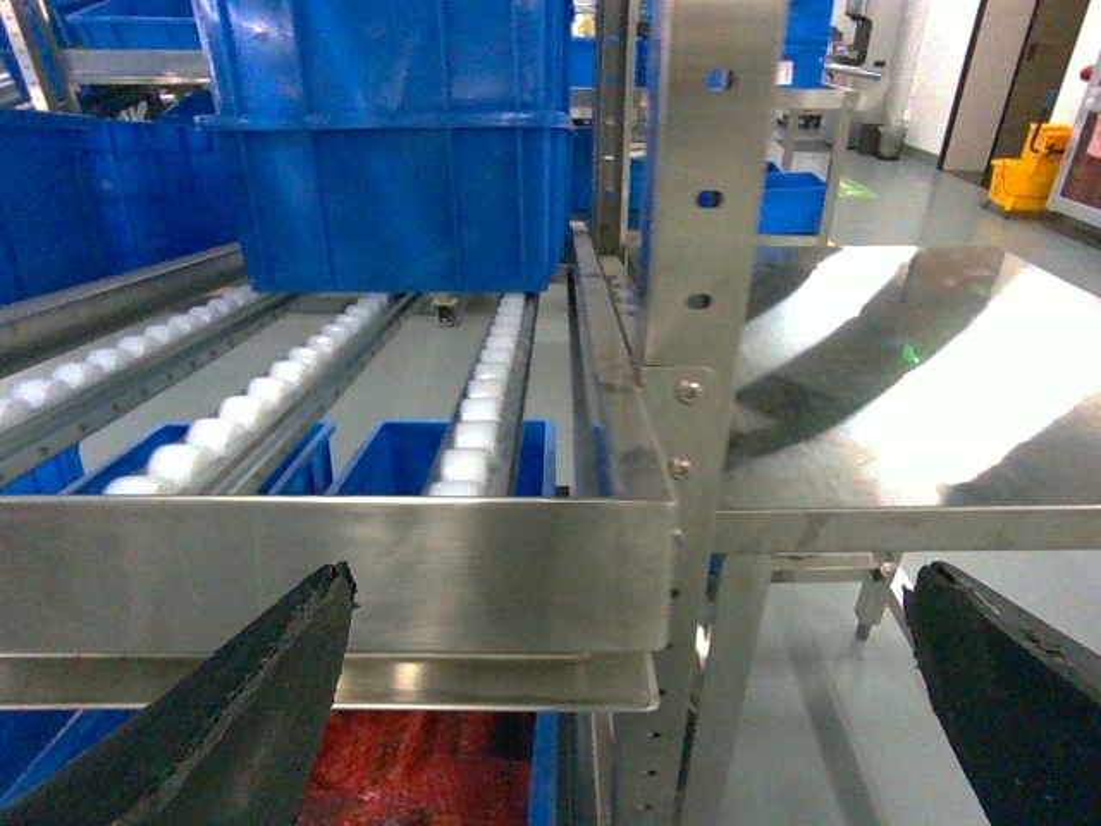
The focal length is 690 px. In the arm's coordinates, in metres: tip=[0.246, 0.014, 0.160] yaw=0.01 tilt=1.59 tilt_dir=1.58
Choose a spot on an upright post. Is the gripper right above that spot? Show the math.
Upright post: at (707, 258)
Spot straight below the gripper: below the image
Error right in the image ≈ 0.053 m
Error up in the image ≈ 0.242 m
Image right, in the arm's axes = (cos(yaw), sin(yaw)) = (cos(0.01), sin(0.01)) = (1.000, 0.010)
Image up, in the arm's axes = (-sin(yaw), cos(yaw)) = (-0.010, 1.000)
Move = error right × image right + error up × image up = 0.053 × (1.000, 0.010) + 0.242 × (-0.010, 1.000) = (0.051, 0.243) m
Target = tip + move = (0.246, 0.014) + (0.051, 0.243) = (0.297, 0.257) m
Length of the move = √(0.051² + 0.243²) = 0.248 m
Lined up (within 0.02 m)? 0.248 ≥ 0.02, so no
